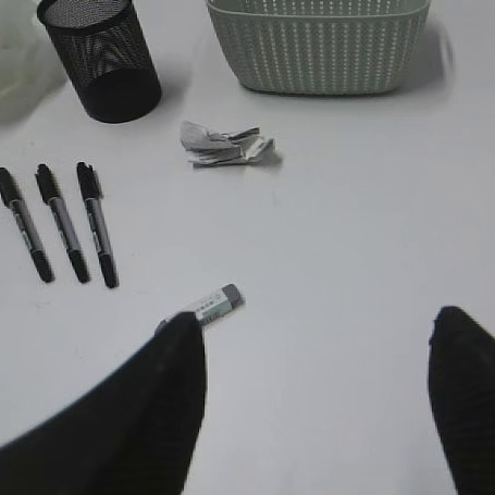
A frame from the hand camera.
Query: left/right distance from the fingertips to the black pen at (12,200)
Give it in mm. Reply in plain English.
Result: Just about 246 mm left.
Query: Work out how much the end effector should move sideways and vertically to point at the basket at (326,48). Give it in mm. Reply in plain English.
Result: Slide 14 mm right and 32 mm up.
Query: From the camera, how far is the black pen at (12,200)? Give it in mm. Reply in plain English.
Result: I'd estimate 441 mm.
Query: How far forward of the tool tip is the basket, along the tool axis? Give it in mm. Reply in plain English.
Result: About 400 mm, forward only.
